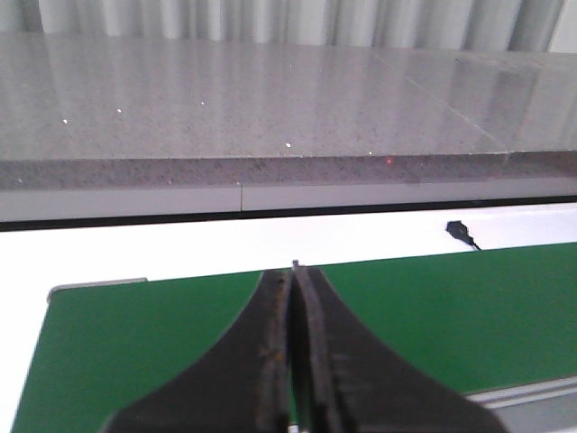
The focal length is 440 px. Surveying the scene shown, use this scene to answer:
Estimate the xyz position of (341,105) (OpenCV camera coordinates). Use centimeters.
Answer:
(8.9, -15.6, 75.5)

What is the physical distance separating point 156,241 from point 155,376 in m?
0.261

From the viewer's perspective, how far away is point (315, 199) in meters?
0.624

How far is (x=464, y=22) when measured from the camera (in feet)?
3.875

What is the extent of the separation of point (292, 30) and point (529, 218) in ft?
2.417

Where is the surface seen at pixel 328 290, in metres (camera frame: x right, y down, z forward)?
(0.009, 0.022, 0.104)

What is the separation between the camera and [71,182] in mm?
539

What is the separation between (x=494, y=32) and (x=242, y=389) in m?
1.370

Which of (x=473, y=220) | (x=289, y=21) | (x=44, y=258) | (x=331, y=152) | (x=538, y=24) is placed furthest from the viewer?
(x=538, y=24)

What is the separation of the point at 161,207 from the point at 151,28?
0.653 meters

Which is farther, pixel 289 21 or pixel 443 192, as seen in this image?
pixel 289 21

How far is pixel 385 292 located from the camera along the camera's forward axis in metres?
0.400

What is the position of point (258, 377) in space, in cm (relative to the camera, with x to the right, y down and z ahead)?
(-0.5, 2.8, 6.8)

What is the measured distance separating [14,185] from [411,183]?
0.511 meters

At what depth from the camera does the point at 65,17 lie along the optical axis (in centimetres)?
102.7

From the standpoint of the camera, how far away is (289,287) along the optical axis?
4.28 inches

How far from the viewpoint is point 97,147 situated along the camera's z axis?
551 mm

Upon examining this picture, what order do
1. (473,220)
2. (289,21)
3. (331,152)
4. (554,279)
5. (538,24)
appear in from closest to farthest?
(554,279) < (331,152) < (473,220) < (289,21) < (538,24)

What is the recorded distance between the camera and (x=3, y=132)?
57.1 centimetres

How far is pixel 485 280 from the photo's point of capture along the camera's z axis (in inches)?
16.57

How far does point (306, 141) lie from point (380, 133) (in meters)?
0.119

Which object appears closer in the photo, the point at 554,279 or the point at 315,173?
the point at 554,279

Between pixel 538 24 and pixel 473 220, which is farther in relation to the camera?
pixel 538 24
